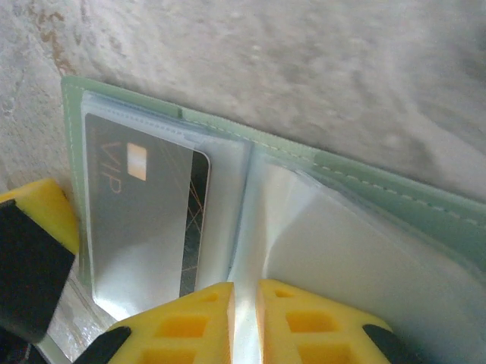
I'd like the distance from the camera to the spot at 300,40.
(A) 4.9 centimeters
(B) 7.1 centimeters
B
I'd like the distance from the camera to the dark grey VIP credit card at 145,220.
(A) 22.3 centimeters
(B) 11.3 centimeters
B
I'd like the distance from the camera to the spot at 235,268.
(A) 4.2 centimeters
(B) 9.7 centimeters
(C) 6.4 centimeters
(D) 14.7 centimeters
B
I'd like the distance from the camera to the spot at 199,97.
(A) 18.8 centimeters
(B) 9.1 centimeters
B
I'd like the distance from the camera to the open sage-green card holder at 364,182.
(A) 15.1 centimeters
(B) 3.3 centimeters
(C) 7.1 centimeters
C
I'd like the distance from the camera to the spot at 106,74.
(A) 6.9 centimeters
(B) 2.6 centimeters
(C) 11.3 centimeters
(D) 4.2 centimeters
C
